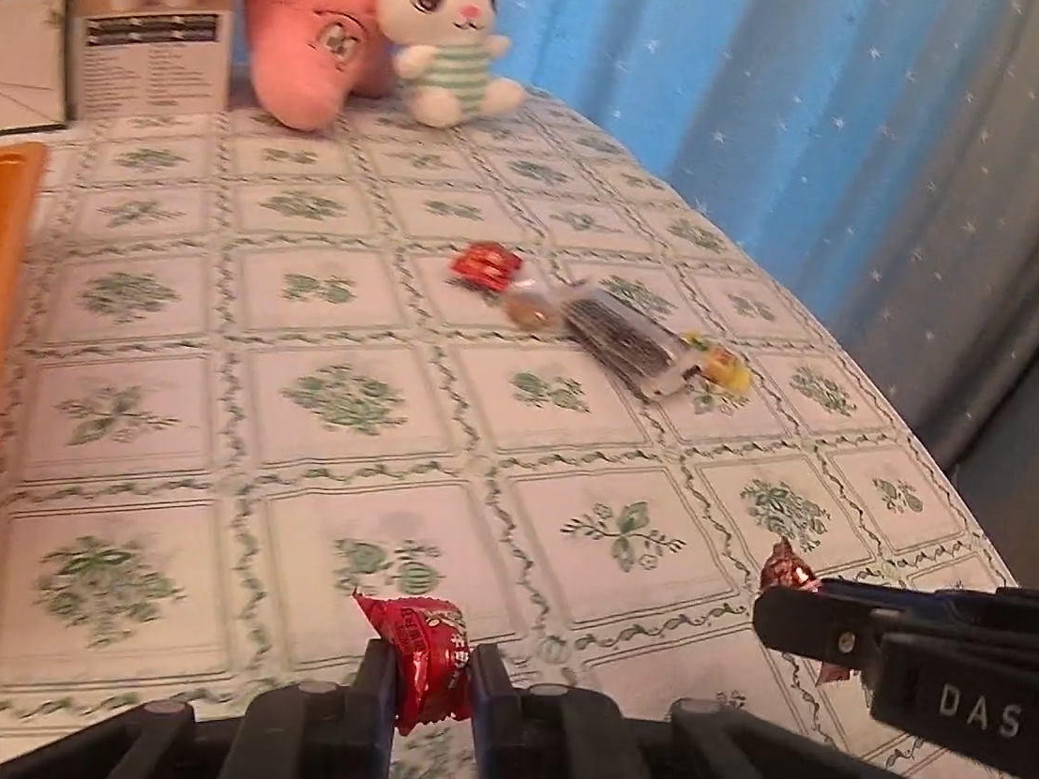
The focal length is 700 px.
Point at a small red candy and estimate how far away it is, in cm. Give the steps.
Pixel: (483, 264)
Edge pixels: (457, 252), (514, 281)
Size in pixels = √((514 - 457)² + (281 - 252)²) = 64 px
Real size ≈ 3.7 cm
Distance = focal length · real size / size in pixels = 700 · 3.7 / 64 = 40.5 cm
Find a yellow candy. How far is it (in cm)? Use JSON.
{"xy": [721, 370], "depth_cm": 37.6}
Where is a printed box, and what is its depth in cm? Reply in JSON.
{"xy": [157, 35], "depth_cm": 44.6}
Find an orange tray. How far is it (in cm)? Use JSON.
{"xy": [15, 202], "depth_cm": 26.2}
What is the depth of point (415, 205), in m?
0.441
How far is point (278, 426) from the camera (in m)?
0.291
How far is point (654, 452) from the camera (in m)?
0.330
